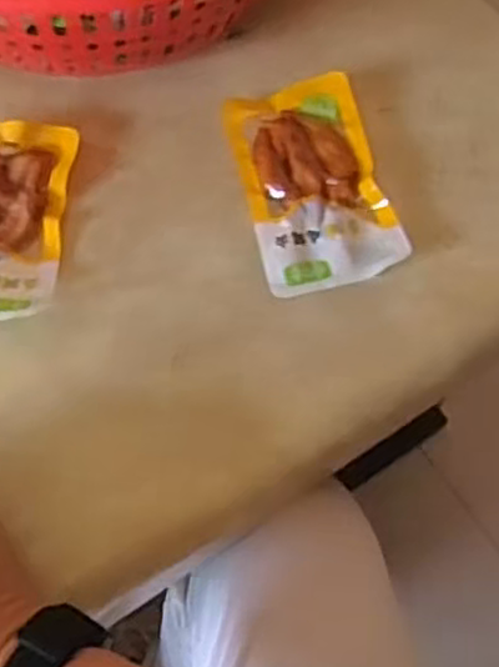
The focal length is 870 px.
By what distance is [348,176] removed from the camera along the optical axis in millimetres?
521

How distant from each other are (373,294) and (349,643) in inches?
7.38

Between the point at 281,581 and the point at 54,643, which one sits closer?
the point at 54,643

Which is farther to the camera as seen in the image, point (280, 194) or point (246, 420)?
point (280, 194)

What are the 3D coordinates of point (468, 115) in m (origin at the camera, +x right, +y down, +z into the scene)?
(0.141, -0.140, 0.562)

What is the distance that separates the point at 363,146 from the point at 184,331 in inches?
6.42

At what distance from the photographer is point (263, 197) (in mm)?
517

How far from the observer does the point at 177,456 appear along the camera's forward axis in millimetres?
452

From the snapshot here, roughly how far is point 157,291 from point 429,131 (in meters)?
0.206

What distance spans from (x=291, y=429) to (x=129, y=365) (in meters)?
0.093

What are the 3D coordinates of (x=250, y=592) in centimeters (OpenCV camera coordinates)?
(0.0, 14.1, 47.8)

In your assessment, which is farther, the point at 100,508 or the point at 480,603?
the point at 480,603

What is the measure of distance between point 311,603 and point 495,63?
1.219 feet

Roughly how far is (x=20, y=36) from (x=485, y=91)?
0.973ft

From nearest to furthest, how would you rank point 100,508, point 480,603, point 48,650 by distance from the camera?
point 48,650 < point 100,508 < point 480,603

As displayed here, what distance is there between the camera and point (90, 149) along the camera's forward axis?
53.8cm

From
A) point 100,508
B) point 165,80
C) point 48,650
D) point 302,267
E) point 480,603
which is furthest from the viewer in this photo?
point 480,603

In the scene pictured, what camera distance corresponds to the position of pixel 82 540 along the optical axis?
0.433 meters

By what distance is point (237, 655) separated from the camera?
0.471 metres

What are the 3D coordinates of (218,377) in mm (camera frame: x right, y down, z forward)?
(-16, 24, 470)

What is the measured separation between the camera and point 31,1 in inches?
18.57

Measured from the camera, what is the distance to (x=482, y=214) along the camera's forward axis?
1.708 ft

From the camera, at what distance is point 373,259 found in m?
0.501
